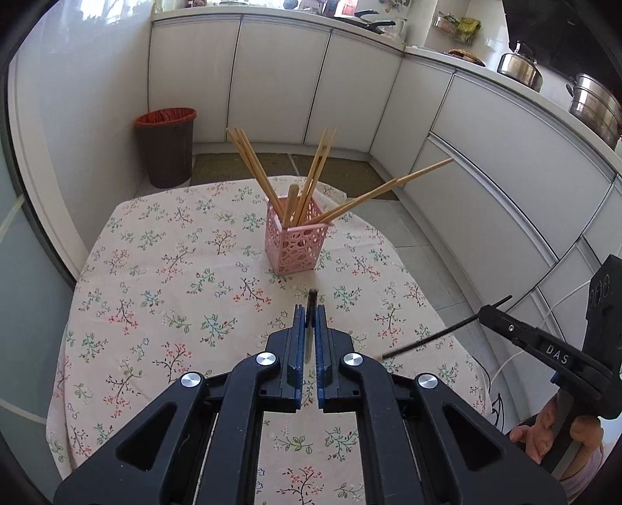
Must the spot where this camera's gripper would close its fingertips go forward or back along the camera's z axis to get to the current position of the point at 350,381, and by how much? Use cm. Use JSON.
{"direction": "back", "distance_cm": 6.4}

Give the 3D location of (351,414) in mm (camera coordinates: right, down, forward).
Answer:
(50, 201, 249)

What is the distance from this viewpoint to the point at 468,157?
68.1 centimetres

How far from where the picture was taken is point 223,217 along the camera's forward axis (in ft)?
1.400

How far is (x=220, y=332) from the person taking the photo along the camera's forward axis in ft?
0.951

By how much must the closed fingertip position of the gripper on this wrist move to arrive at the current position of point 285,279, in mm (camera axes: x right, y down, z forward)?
(-39, 4, 242)

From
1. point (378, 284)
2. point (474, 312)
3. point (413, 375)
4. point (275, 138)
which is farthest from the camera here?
point (275, 138)

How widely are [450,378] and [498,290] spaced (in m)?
0.515

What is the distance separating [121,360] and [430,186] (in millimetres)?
1100

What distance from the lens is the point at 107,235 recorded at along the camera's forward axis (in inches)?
13.22

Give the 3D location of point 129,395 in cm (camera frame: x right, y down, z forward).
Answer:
(-22.4, 17.5, 19.2)

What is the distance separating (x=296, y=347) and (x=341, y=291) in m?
0.303

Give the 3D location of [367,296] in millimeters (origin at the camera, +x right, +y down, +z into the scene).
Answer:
(93, 70, 382)

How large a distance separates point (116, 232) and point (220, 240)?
0.224 m

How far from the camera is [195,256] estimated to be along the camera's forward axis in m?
0.362

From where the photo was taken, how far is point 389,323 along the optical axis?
35.4 cm

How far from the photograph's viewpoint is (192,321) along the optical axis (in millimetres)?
289

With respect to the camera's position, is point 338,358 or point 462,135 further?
point 462,135

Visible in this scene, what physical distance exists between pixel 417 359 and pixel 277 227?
28.4 centimetres

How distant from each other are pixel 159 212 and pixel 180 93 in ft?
2.595

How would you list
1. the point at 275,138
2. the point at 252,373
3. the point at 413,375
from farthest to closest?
the point at 275,138, the point at 413,375, the point at 252,373

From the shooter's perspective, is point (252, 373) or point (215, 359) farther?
point (215, 359)

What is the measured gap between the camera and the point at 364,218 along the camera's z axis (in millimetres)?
980

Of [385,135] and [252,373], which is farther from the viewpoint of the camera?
[385,135]

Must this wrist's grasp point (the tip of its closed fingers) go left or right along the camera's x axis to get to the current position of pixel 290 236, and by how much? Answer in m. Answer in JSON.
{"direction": "left", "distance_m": 0.026}

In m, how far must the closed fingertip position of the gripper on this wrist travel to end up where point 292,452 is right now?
0.208

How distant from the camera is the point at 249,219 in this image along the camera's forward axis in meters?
0.438
